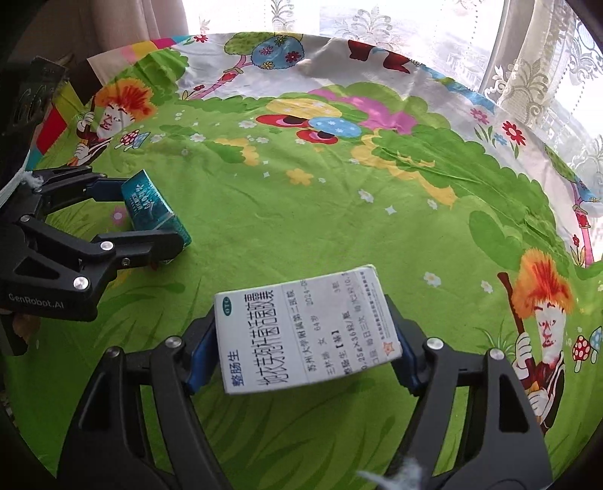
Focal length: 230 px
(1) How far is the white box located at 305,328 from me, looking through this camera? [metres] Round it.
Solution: 0.08 metres
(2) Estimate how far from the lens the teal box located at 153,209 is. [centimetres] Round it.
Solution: 12 centimetres
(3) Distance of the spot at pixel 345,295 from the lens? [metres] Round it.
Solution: 0.09 metres
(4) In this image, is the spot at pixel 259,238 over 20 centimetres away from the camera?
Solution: No
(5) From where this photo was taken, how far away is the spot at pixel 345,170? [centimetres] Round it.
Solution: 18 centimetres
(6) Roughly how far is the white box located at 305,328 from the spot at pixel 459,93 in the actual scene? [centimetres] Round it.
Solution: 35 centimetres
